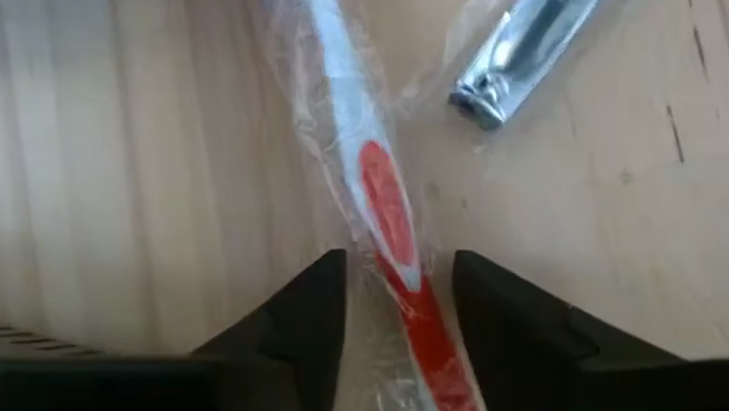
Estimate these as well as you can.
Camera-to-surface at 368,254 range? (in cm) The surface at 368,254 is at a depth of 11.3 cm.
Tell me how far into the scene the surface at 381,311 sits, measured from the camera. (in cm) Measured from the camera, the surface at 381,311 is 11.2 cm away.
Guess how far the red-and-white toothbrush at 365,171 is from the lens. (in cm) In this image, the depth of the red-and-white toothbrush at 365,171 is roughly 11.3 cm.
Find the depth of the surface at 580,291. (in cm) From where the picture was taken, the surface at 580,291 is about 10.7 cm away.
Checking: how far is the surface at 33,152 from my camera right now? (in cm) The surface at 33,152 is at a depth of 13.2 cm.
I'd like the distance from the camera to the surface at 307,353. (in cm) Seen from the camera, the surface at 307,353 lies at a depth of 6.7 cm.
